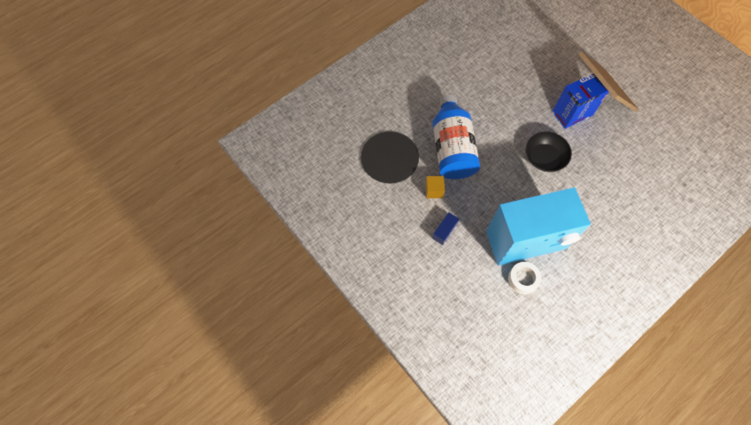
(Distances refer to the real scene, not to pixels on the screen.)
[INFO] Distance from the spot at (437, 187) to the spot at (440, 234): 8cm
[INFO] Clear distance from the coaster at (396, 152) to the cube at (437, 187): 3cm
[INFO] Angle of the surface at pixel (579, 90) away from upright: 90 degrees
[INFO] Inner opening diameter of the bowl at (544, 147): 8cm
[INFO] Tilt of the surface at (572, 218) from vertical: 90 degrees
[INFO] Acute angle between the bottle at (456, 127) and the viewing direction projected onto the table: 4 degrees
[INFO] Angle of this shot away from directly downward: 23 degrees
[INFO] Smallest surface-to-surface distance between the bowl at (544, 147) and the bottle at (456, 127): 9cm
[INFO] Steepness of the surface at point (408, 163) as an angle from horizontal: 0 degrees
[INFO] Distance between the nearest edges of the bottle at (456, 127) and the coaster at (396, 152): 4cm
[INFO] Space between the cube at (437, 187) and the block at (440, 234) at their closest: 4cm
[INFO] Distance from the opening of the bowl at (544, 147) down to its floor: 2cm
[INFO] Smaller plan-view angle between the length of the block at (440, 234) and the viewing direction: 36 degrees
